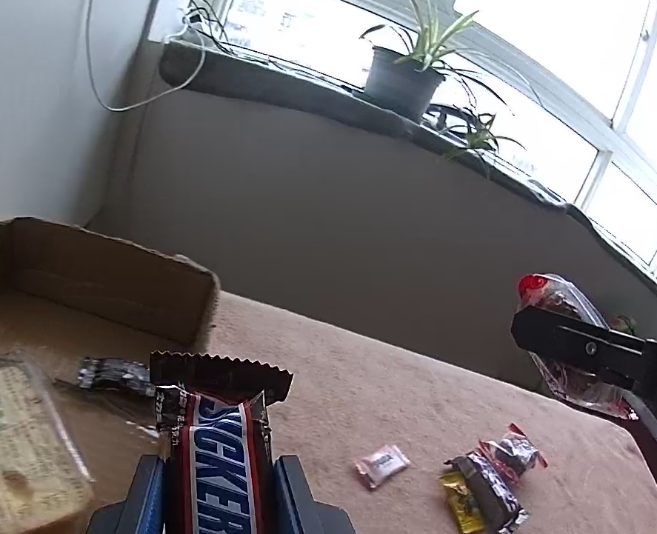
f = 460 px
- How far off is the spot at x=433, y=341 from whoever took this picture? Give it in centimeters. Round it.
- 99 centimeters or so.
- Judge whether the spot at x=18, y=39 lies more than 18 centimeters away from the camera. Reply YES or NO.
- YES
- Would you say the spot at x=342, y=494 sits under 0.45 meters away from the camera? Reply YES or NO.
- YES
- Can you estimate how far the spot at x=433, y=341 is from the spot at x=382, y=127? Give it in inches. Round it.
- Roughly 19 inches in a straight line.
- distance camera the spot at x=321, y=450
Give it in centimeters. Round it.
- Depth: 28 centimeters.
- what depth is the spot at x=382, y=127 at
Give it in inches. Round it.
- Close to 30 inches.
